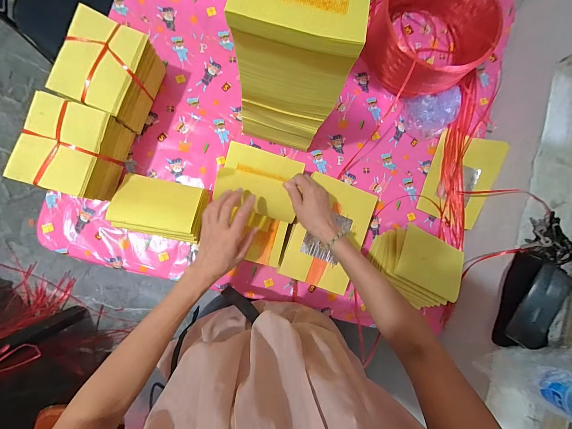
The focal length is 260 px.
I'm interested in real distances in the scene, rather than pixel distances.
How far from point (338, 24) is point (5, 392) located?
191.3cm

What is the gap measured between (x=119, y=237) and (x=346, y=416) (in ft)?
1.853

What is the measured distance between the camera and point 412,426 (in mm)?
247

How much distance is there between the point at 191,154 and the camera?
608 millimetres

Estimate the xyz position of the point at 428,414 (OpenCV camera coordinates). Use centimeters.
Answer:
(16.8, 23.7, 30.7)

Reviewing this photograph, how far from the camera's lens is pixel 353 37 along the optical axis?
303mm

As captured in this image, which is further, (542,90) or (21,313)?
(21,313)

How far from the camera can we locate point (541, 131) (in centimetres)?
57.8

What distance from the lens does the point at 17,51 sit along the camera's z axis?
3.990 feet

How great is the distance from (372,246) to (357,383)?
0.411 metres

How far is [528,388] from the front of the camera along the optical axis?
47.4 centimetres

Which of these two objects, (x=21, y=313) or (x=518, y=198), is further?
(x=21, y=313)

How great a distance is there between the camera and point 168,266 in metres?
0.598

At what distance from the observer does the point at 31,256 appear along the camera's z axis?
1212 millimetres

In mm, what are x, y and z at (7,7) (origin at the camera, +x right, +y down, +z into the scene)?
(-877, -653, 815)

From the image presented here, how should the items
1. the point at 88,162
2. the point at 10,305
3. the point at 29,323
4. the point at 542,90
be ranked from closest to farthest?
the point at 88,162, the point at 542,90, the point at 29,323, the point at 10,305

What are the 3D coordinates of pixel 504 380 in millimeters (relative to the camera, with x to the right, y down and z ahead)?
(423, 321, 501)

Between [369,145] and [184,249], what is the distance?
1.702 ft

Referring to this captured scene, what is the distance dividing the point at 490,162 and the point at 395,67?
1.097ft

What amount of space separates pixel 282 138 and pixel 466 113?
50.8cm

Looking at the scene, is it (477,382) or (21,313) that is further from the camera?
(21,313)

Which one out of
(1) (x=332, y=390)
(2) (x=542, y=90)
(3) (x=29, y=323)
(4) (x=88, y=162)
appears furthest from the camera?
(3) (x=29, y=323)

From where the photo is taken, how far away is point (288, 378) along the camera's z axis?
27.5 centimetres
